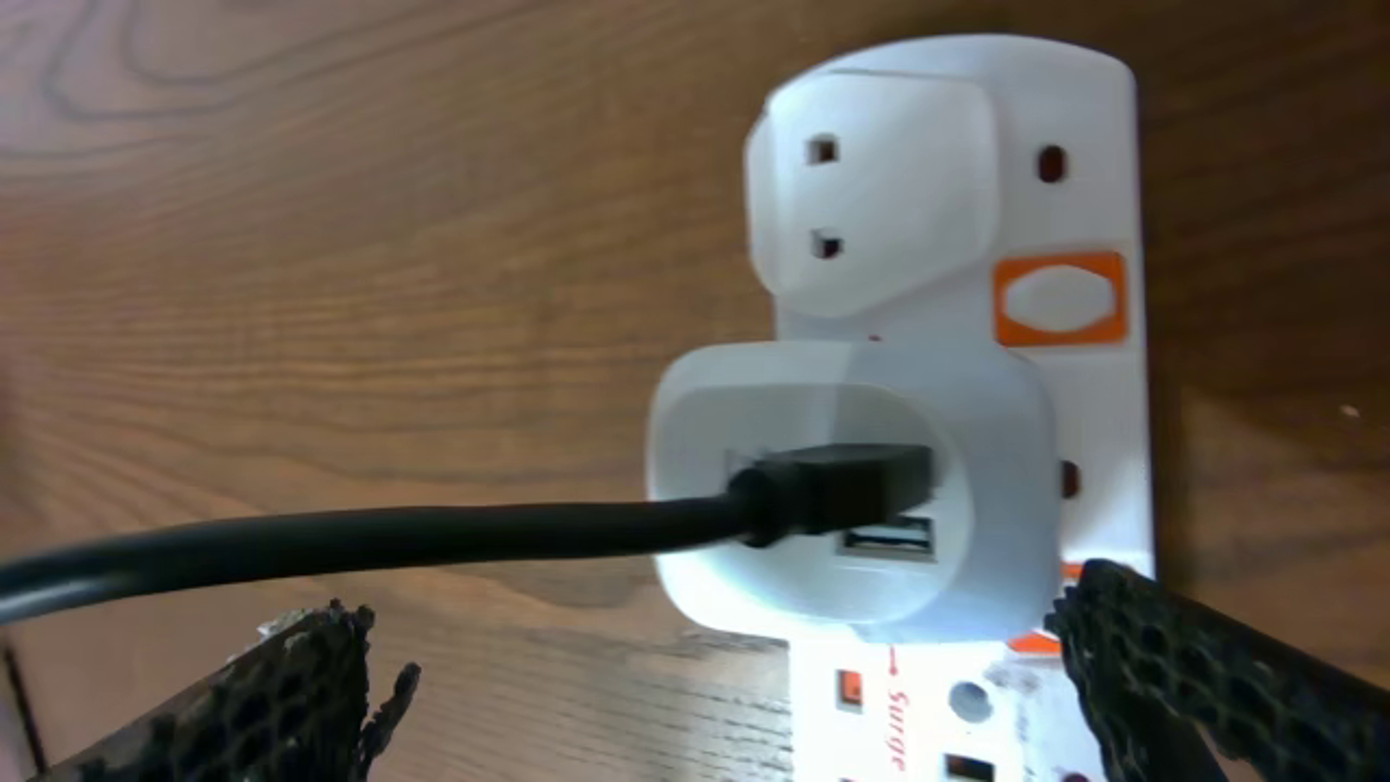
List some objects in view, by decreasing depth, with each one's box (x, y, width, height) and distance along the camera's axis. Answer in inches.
1. white power strip: [649, 35, 504, 747], 4.8 in
2. white USB charger: [649, 341, 411, 300], 3.9 in
3. black USB cable: [0, 445, 932, 178], 3.0 in

